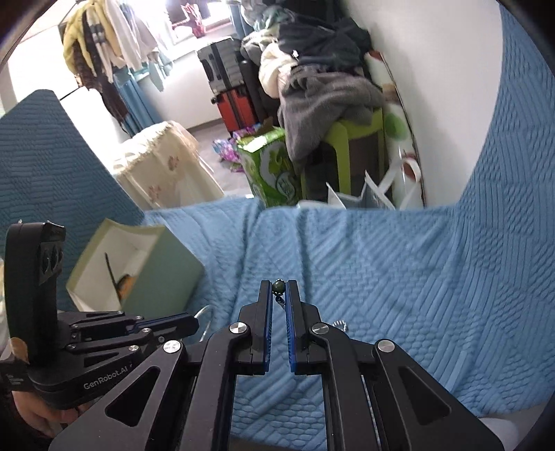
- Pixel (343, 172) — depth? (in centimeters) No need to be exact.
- 61 centimeters
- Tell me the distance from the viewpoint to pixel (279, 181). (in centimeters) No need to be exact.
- 84 centimeters
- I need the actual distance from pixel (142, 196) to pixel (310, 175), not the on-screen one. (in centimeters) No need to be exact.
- 61 centimeters
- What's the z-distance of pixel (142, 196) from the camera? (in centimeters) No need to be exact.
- 55 centimeters
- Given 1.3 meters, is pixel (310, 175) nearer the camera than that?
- yes
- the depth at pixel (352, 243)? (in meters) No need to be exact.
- 0.30 meters
